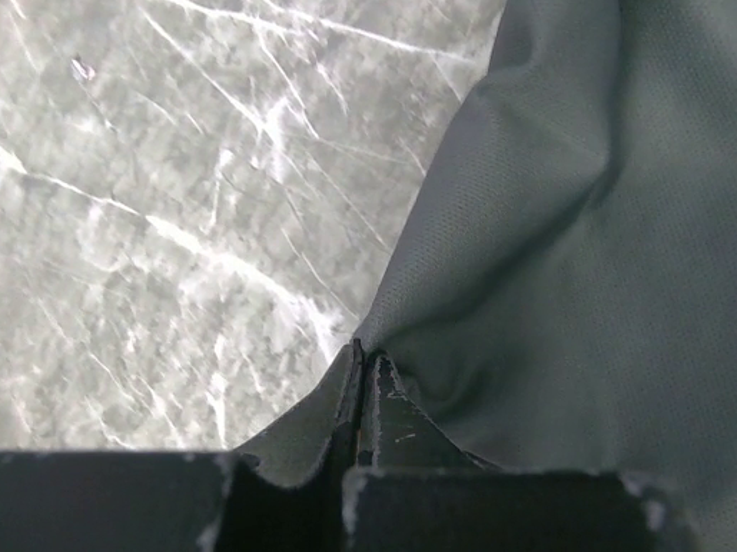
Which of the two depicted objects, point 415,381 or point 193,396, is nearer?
point 415,381

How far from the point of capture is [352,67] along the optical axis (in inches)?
9.09

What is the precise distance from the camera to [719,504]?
0.486 feet

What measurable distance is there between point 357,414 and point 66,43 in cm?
27.2

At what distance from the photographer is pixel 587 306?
176 millimetres

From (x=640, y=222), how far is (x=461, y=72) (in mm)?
90

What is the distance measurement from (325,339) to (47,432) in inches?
5.59

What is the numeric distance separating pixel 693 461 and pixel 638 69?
120 mm

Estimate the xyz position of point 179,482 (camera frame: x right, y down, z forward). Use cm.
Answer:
(-1.1, 1.2, 3.3)

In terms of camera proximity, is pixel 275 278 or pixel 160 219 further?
pixel 160 219

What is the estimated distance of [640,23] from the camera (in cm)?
17.4

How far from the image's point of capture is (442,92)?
21.7 centimetres

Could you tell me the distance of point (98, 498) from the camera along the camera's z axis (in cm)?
3.3

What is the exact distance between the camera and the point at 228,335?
0.763 feet

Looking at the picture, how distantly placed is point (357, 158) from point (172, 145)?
89 millimetres

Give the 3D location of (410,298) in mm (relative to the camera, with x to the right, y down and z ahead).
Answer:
(11, 6, 152)

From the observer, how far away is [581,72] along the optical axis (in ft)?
0.523

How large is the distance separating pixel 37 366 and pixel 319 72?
0.186 metres

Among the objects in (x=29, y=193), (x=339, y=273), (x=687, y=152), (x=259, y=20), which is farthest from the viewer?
(x=29, y=193)

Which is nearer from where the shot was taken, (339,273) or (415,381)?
(415,381)

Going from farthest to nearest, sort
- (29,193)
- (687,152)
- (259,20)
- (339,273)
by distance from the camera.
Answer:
(29,193) → (259,20) → (339,273) → (687,152)

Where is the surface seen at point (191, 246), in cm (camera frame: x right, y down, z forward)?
(-7.6, -1.2, 24.4)

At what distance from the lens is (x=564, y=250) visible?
17.8 centimetres
